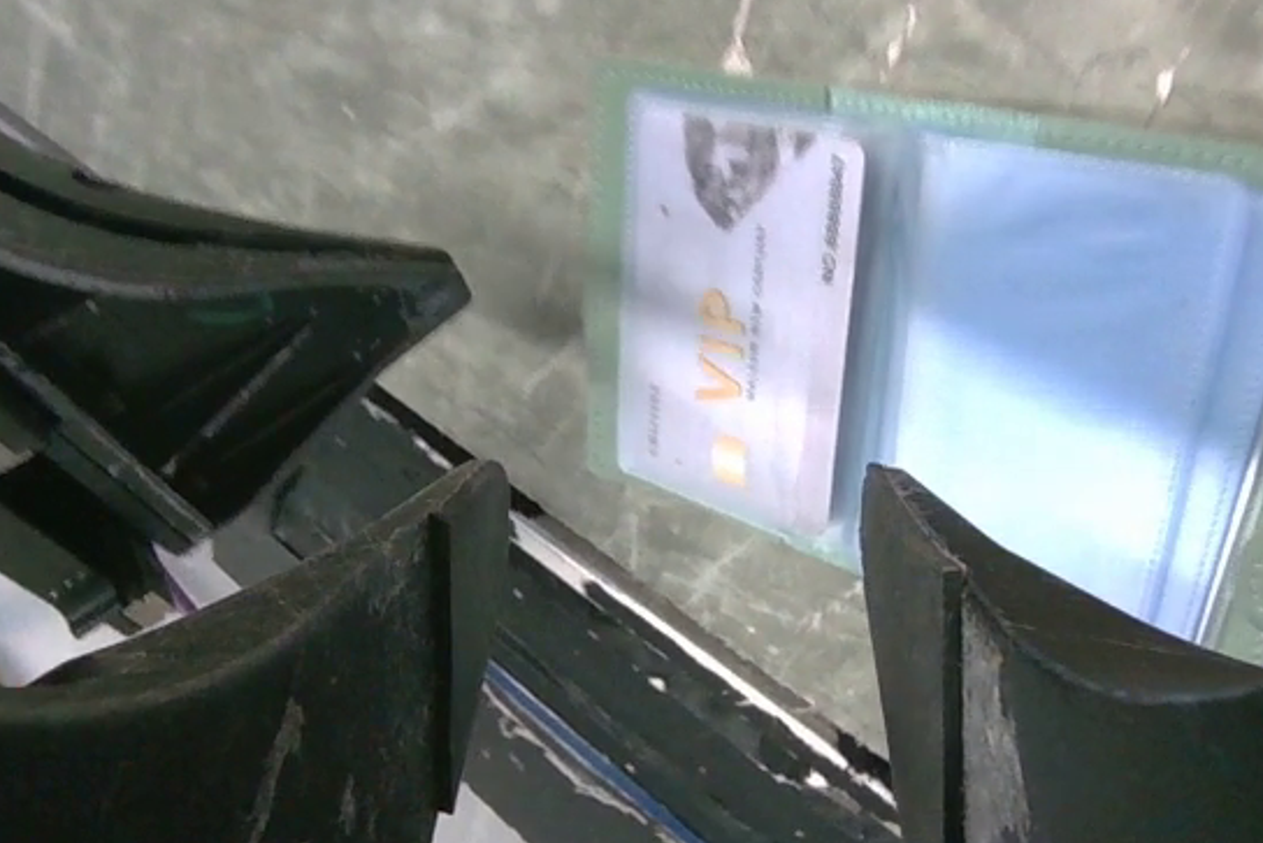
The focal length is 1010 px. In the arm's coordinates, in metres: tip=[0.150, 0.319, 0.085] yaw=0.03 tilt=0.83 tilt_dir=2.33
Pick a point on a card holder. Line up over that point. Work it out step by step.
Card holder: at (1117, 303)
Where the gripper would land: (889, 383)
Gap right in the picture ≈ 0.042 m
Gap up in the picture ≈ 0.021 m
Picture right, in the arm's axes = (cos(yaw), sin(yaw)) = (cos(0.03), sin(0.03)) = (1.000, 0.030)
Picture up, in the arm's axes = (-sin(yaw), cos(yaw)) = (-0.030, 1.000)
Move = gap right × picture right + gap up × picture up = 0.042 × (1.000, 0.030) + 0.021 × (-0.030, 1.000) = (0.041, 0.022) m
New position = tip + move = (0.150, 0.319) + (0.041, 0.022) = (0.191, 0.341) m
Length of the move = √(0.041² + 0.022²) = 0.047 m
Already lined up (within 0.02 m)? 0.047 ≥ 0.02, so no
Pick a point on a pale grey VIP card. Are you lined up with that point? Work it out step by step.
Pale grey VIP card: at (741, 238)
Where the gripper would land: (889, 383)
Gap right in the picture ≈ -0.034 m
Gap up in the picture ≈ 0.026 m
Picture right, in the arm's axes = (cos(yaw), sin(yaw)) = (cos(0.03), sin(0.03)) = (1.000, 0.030)
Picture up, in the arm's axes = (-sin(yaw), cos(yaw)) = (-0.030, 1.000)
Move = gap right × picture right + gap up × picture up = -0.034 × (1.000, 0.030) + 0.026 × (-0.030, 1.000) = (-0.035, 0.025) m
New position = tip + move = (0.150, 0.319) + (-0.035, 0.025) = (0.115, 0.344) m
Length of the move = √((-0.035)² + 0.025²) = 0.043 m
Lined up (within 0.02 m)? 0.043 ≥ 0.02, so no
